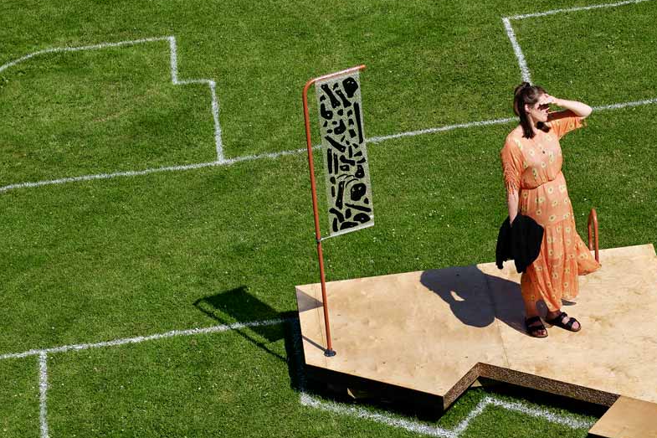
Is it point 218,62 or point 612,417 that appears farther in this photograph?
point 218,62

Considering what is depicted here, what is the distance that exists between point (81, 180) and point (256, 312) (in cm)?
376

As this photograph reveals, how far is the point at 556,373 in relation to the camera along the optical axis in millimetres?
13318

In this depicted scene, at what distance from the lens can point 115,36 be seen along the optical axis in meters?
19.9

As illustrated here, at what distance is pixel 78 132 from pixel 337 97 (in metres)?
6.61

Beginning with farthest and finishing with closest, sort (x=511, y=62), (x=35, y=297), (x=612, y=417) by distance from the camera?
(x=511, y=62) → (x=35, y=297) → (x=612, y=417)

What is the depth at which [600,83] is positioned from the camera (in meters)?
18.1

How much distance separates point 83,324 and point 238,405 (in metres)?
2.37

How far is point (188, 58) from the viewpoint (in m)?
19.4

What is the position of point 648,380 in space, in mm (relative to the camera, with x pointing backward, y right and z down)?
(-13094, 3170, 1607)

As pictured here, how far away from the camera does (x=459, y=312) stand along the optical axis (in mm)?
14133

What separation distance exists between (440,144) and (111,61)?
5.30 m

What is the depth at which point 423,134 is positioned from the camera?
17650 millimetres

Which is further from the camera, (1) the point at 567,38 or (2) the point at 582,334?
(1) the point at 567,38

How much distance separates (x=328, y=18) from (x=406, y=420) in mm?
8156

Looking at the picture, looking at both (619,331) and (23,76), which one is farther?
(23,76)

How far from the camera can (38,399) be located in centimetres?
1416

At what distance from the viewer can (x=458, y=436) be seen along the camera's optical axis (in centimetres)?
1339

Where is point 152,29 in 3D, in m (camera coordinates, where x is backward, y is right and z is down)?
(-20.02, -2.71, -2.91)

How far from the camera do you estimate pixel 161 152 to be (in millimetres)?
17742

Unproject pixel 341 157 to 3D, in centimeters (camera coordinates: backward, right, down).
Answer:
(-1306, 13, -62)

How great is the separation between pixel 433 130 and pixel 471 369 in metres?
5.02

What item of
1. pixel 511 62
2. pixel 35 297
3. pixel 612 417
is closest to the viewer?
pixel 612 417
